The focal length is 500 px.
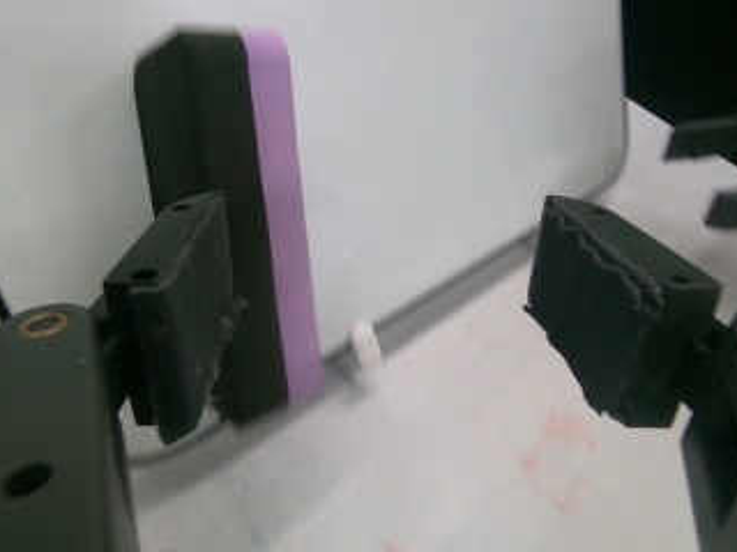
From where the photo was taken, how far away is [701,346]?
0.078 m

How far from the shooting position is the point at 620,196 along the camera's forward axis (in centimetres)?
41.1

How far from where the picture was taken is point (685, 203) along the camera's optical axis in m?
0.434

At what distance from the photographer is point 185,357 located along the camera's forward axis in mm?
79

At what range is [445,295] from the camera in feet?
0.961

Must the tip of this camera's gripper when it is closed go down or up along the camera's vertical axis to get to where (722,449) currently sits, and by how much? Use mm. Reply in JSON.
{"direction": "down", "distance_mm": 30}

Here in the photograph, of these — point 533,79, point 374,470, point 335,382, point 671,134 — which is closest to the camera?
point 374,470

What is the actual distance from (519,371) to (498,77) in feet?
0.520

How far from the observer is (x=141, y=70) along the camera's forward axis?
0.489ft

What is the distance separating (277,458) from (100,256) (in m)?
0.111

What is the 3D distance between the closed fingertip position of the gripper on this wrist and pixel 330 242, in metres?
0.103

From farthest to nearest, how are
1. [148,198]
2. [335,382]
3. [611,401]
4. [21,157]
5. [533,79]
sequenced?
1. [533,79]
2. [335,382]
3. [148,198]
4. [21,157]
5. [611,401]

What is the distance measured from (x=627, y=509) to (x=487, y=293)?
0.426 ft

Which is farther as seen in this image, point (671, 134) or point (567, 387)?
point (671, 134)

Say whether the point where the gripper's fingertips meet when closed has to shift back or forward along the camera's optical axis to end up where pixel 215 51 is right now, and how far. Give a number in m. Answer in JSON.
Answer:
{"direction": "forward", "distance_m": 0.031}

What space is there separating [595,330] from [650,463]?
0.214 m

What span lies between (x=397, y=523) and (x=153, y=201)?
0.516ft

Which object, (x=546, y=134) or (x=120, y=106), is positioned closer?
(x=120, y=106)

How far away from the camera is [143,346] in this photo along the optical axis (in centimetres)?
7.5

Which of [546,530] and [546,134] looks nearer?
[546,530]

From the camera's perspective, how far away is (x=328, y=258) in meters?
0.209

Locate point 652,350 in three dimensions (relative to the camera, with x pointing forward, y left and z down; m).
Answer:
(0.080, -0.045, 0.012)

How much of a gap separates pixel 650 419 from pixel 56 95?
0.165 metres

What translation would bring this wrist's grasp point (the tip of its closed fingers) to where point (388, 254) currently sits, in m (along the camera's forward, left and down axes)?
(0.124, -0.008, -0.006)

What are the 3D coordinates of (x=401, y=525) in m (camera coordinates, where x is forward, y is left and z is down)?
(0.206, -0.014, 0.103)

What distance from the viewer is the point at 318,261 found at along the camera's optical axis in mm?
206

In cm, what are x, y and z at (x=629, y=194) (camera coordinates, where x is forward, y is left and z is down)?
(41.9, -21.6, -6.8)
